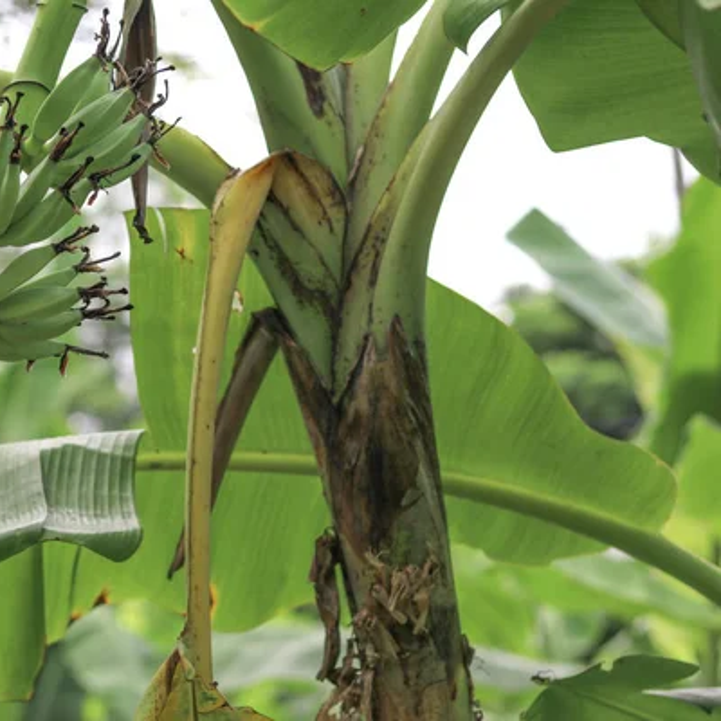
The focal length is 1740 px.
Operator: What depth would a depth sensor at the camera report for the green banana leaf seen at x=467, y=431? A rough figure will do. Spell it out.
Robot: One hundred eighty-eight centimetres.
Operator: In this picture, how far from the camera is the banana bunch seen at x=13, y=157? A rough figure will do. Spell it out.
Robot: One hundred twenty-eight centimetres.
Operator: How far is it from the banana bunch seen at x=13, y=157 over to the green banana leaf seen at x=467, y=431? A rough figure will do. Spell it out.
Robot: Seventy-seven centimetres.
Operator: Estimate the distance between the camera and point x=312, y=125. A rough figure will do. Spell it out.
Robot: One hundred sixty-two centimetres.
Operator: Checking: how far is point x=390, y=323 from my camera right now? A rough figure will do. Spell it out.
Robot: One hundred fifty-two centimetres.
Operator: From the camera, how far is point x=49, y=483? A rough figure will do. Spell it out.
Robot: One hundred sixty-one centimetres.
Operator: Distance, point x=390, y=323 to point x=312, y=125? A rough figure will do. Spell it out.
Robot: Twenty-two centimetres.
